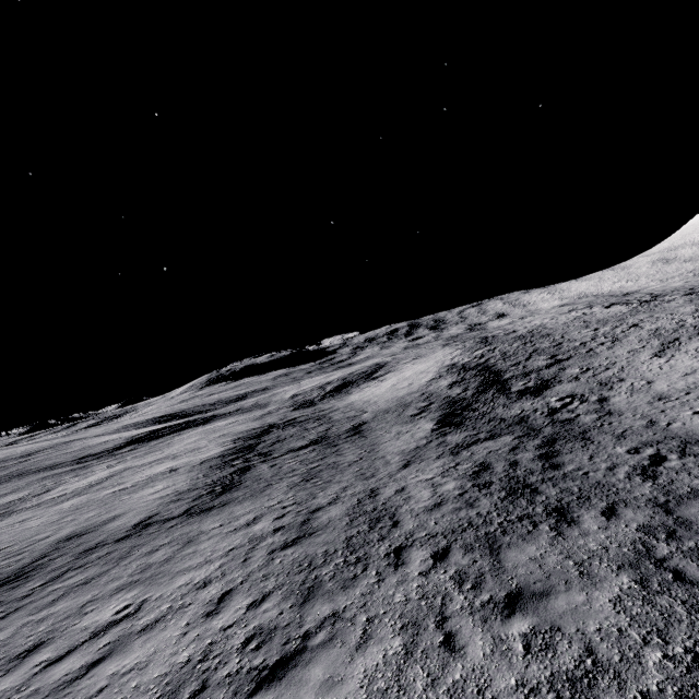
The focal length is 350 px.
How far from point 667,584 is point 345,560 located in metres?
6.09

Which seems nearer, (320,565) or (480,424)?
(320,565)

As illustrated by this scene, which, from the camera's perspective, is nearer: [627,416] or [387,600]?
[387,600]

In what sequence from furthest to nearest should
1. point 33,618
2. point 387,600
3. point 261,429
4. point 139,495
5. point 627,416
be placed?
1. point 261,429
2. point 139,495
3. point 627,416
4. point 33,618
5. point 387,600

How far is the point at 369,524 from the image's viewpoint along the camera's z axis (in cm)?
991

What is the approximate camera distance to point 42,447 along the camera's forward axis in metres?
50.5

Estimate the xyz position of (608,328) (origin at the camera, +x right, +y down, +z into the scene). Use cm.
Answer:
(2424, -199, 3266)

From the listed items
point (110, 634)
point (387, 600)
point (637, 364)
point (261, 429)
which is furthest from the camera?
point (261, 429)

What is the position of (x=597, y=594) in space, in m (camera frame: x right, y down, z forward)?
(4.19, 4.14, 5.90)

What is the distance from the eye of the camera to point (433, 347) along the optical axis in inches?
2282

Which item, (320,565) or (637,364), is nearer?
(320,565)

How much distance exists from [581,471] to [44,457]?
5052 cm

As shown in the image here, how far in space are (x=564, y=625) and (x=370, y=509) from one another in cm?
607

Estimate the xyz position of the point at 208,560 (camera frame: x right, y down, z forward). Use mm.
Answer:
(-3958, 5915, 9781)

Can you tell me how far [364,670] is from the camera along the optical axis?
5.39m

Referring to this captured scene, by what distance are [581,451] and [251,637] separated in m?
11.6

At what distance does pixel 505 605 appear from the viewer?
6.05m

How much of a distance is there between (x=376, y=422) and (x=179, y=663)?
56.2 ft

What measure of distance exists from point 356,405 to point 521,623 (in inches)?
960

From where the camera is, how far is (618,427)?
13578mm

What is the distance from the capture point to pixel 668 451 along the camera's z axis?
10766 millimetres

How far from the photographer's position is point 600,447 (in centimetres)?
1219

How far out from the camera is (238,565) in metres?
9.19
